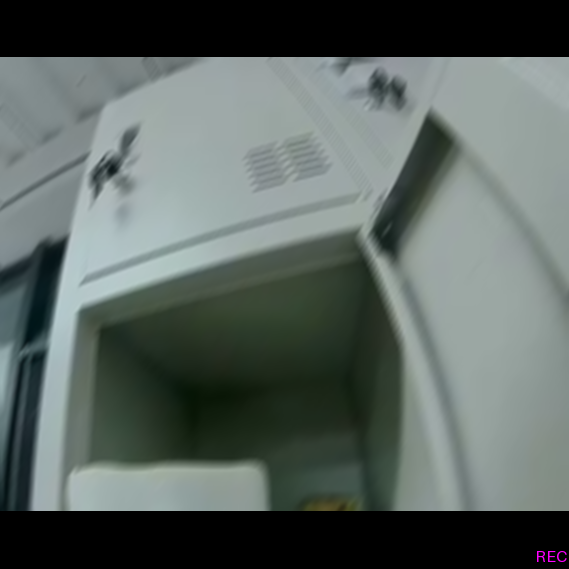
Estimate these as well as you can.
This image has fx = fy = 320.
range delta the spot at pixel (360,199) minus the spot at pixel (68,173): -108.4 cm
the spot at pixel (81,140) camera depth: 139.6 cm
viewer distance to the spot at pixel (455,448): 17.1 cm
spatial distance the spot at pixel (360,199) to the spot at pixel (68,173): 160.7 cm
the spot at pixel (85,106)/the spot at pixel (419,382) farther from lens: the spot at pixel (85,106)
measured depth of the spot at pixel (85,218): 32.1 cm
